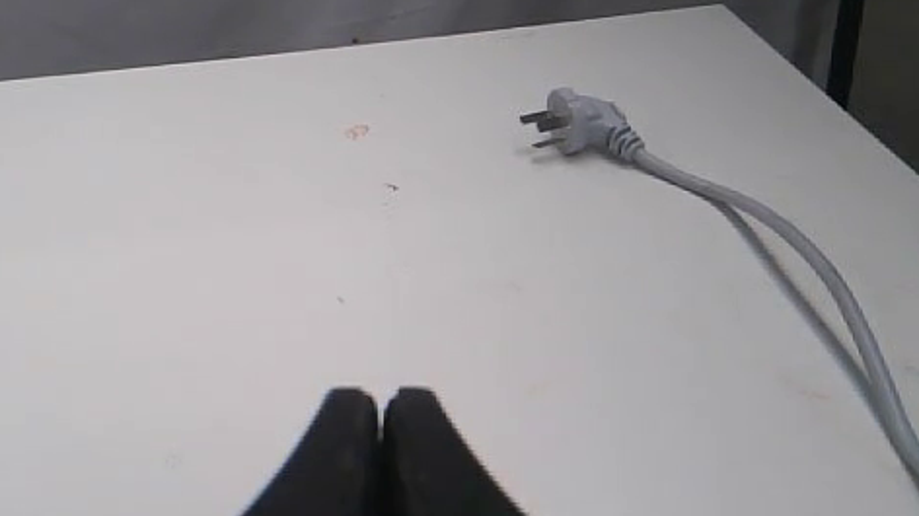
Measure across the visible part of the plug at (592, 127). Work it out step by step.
Physical size ~ 5.8 cm
Edges: (533, 113), (641, 140)
Size in pixels = sqrt((641 - 533)**2 + (140 - 113)**2) = 111 px
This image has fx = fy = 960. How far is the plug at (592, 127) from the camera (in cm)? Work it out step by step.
Depth = focal length * physical size / size in pixels = 960 * 5.8 / 111 = 50.2 cm
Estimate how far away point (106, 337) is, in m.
0.42
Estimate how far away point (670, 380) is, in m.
0.38
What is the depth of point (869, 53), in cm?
228.3
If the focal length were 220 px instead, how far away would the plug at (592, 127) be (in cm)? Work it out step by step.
Depth = focal length * physical size / size in pixels = 220 * 5.8 / 111 = 11.5 cm
